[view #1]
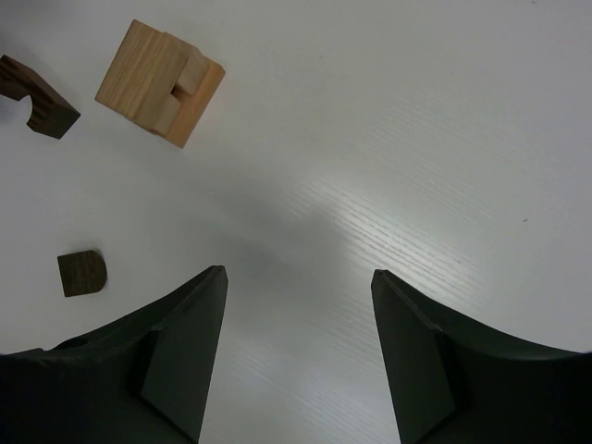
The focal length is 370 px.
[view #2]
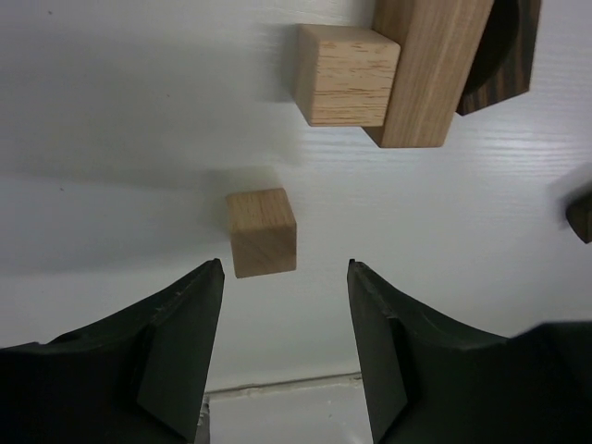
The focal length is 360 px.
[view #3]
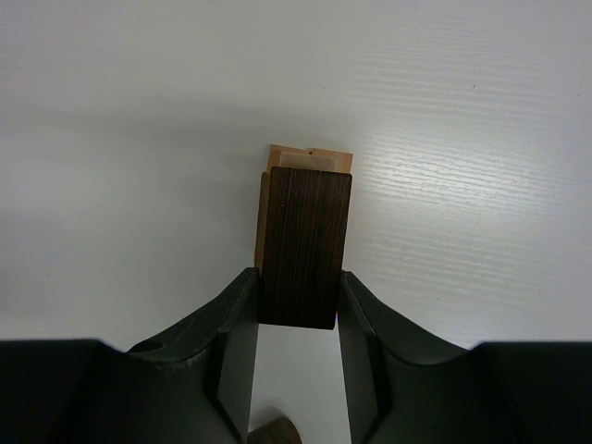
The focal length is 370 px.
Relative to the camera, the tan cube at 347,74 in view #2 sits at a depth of 123 mm.
